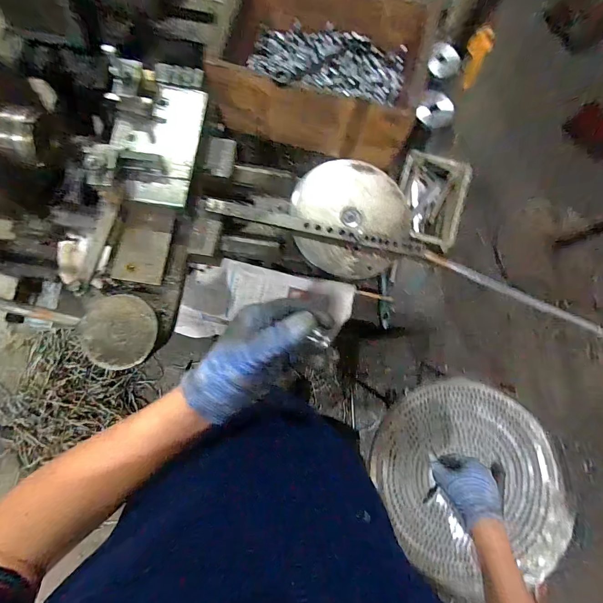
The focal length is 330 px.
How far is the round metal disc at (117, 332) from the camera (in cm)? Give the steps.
Edges: (76, 329), (158, 329)
Physical span parallel to the image plane ≈ 10.9 cm
Span in the image = 158 - 76 = 82 px
Distance from the camera = focal length × physical span / span in the image = 330 × 10.9 / 82 = 43.9 cm
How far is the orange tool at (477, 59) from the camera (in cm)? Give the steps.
Edges: (493, 30), (462, 88)
Physical span parallel to the image plane ≈ 13.9 cm
Span in the image = √((493 - 462)² + (88 - 30)²) = 66 px
Distance from the camera = focal length × physical span / span in the image = 330 × 13.9 / 66 = 69.5 cm
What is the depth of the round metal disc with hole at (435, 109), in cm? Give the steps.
Edges: (433, 90), (433, 129)
Physical span parallel to the image plane ≈ 7.3 cm
Span in the image = 129 - 90 = 39 px
Distance from the camera = focal length × physical span / span in the image = 330 × 7.3 / 39 = 61.8 cm
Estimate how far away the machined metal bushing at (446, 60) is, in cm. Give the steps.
Edges: (443, 42), (443, 79)
Physical span parallel to the image plane ≈ 6.9 cm
Span in the image = 79 - 42 = 37 px
Distance from the camera = focal length × physical span / span in the image = 330 × 6.9 / 37 = 61.5 cm
